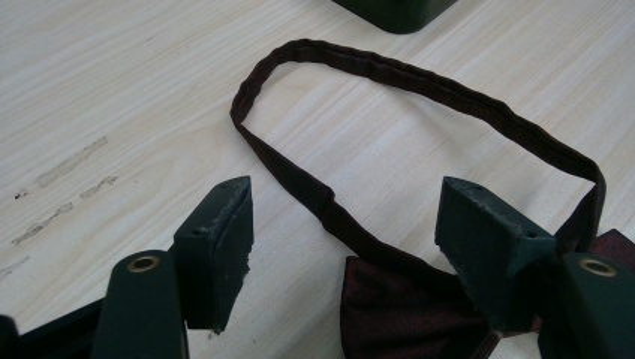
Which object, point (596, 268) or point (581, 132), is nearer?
point (596, 268)

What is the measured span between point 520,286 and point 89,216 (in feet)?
0.575

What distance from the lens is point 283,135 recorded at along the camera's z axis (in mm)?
169

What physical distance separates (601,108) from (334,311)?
16.9 cm

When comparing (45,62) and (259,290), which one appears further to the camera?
(45,62)

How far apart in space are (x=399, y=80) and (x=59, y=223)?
0.606 ft

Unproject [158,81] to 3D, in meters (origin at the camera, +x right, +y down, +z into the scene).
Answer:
(-0.095, -0.058, 0.192)

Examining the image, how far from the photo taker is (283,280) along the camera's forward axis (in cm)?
13.6

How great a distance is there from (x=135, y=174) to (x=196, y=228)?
11.4 centimetres

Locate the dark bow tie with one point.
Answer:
(405, 314)

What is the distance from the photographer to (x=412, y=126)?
0.548 ft

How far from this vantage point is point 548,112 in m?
0.166

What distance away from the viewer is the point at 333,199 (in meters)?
0.148

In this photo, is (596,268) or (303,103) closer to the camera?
(596,268)

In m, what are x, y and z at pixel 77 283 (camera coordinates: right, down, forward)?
(-0.105, 0.045, 0.140)

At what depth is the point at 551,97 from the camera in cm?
17.1

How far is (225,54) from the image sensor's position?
0.199 meters

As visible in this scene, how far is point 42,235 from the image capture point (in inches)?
5.96
